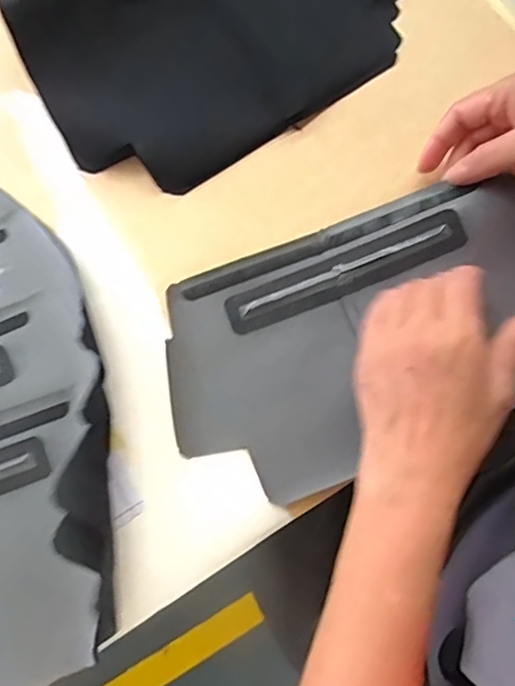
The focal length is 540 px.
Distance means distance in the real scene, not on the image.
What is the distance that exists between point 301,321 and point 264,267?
0.158 feet

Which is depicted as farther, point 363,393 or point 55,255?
point 55,255

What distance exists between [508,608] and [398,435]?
96 millimetres

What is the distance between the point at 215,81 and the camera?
412mm

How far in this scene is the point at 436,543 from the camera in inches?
10.85

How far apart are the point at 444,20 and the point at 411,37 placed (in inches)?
1.07

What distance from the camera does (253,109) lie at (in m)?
0.419

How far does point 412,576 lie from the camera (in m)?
0.270

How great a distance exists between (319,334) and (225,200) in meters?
0.126

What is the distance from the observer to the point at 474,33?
1.349 ft

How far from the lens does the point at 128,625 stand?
0.342 metres

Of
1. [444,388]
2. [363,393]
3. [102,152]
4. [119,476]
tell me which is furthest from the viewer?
[102,152]

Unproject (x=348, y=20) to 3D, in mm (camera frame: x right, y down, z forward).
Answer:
(74, -260, 431)

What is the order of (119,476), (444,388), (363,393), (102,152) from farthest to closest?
(102,152) > (119,476) > (363,393) > (444,388)

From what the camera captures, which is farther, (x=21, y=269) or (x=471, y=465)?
(x=21, y=269)

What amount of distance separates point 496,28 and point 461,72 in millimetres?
54

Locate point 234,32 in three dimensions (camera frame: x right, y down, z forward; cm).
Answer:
(-1.6, -22.9, 40.2)

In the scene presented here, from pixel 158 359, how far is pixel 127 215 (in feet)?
0.384

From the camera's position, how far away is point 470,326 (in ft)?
0.963

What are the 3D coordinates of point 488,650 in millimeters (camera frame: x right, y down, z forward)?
(106, 141, 240)

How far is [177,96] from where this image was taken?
41.1 cm

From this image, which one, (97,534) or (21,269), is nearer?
(97,534)

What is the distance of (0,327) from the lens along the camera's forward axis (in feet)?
1.300
